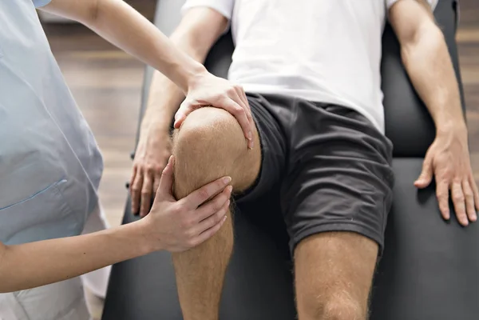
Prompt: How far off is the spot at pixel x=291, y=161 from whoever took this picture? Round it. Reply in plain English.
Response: Around 1.6 metres.

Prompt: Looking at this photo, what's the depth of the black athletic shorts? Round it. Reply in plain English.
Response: It's about 1.6 metres away.

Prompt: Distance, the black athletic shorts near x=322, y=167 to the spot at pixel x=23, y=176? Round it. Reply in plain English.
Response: roughly 0.6 metres

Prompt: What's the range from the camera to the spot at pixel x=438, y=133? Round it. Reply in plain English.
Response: Depth: 1.7 metres.

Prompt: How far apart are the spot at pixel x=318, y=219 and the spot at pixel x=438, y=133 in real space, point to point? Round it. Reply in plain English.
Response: Approximately 0.4 metres.

